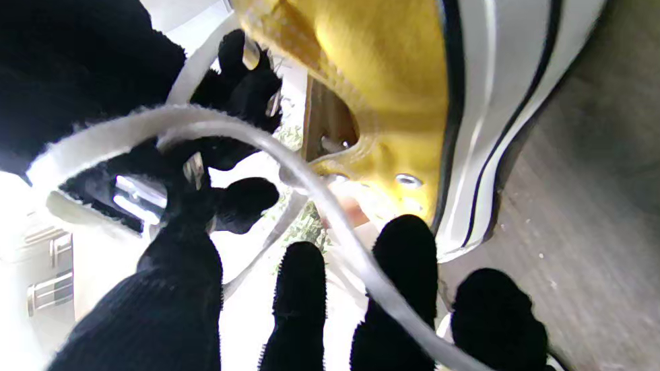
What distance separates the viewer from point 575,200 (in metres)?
0.115

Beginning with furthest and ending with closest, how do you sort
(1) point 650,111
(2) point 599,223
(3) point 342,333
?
1. (3) point 342,333
2. (2) point 599,223
3. (1) point 650,111

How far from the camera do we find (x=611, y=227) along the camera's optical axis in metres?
0.105

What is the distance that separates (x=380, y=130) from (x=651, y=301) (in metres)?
0.079

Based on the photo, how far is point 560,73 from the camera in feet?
0.306

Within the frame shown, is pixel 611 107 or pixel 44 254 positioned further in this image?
pixel 44 254

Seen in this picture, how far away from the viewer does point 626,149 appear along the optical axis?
90 mm

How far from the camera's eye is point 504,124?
0.105 metres

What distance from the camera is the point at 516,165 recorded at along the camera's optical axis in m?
0.143

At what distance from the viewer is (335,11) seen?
0.072 meters

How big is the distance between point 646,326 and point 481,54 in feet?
0.284

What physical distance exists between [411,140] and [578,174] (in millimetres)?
46

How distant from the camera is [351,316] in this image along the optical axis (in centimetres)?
49.2

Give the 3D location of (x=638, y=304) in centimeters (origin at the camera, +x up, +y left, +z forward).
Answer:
(-3.1, -8.0, 10.5)

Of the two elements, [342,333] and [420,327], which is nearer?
[420,327]

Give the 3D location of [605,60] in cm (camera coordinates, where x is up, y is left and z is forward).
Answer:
(2.5, -5.5, 8.7)
